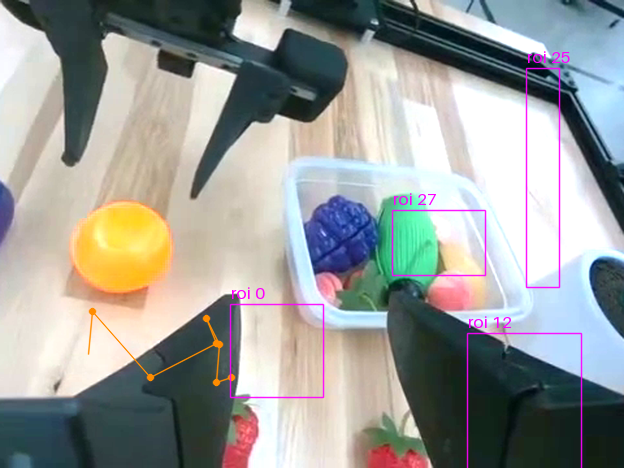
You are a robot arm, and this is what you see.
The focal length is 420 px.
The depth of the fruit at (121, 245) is 21.5 centimeters.
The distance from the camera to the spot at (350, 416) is 26.2 centimeters.
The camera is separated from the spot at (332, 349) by 28.2 centimeters.
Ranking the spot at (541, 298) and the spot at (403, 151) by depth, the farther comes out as the spot at (403, 151).
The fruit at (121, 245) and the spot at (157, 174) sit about 10.0 centimeters from each other.
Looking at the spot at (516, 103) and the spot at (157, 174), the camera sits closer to the spot at (157, 174).
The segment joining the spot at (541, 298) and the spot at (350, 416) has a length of 17.6 centimeters.
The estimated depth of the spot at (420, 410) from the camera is 9.0 centimeters.
